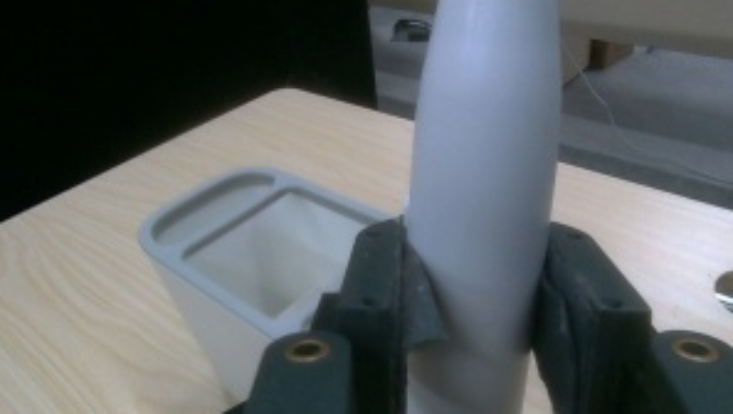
The camera's distance to the spot at pixel (x=33, y=176) comes out to 91 cm.
In the depth comparison of the spot at pixel (x=223, y=43) and the spot at pixel (x=502, y=321), the closer one is the spot at pixel (x=502, y=321).
Between the spot at pixel (x=447, y=356) and the spot at pixel (x=154, y=287), the one closer to the camera is the spot at pixel (x=447, y=356).
The spot at pixel (x=504, y=77) is at a depth of 8 cm.
The camera depth at the spot at pixel (x=186, y=230) is 27 cm.
